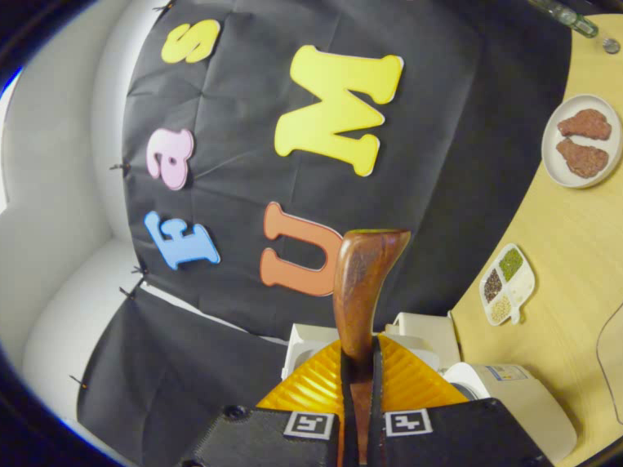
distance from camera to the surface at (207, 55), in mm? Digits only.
602
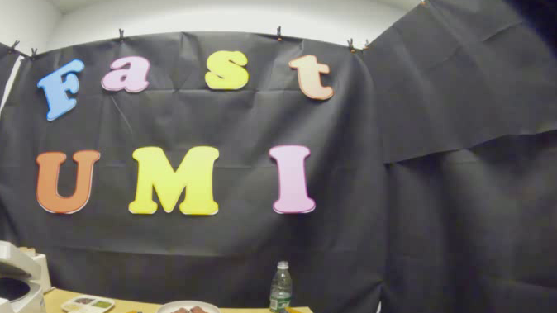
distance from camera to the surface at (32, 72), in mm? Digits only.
884
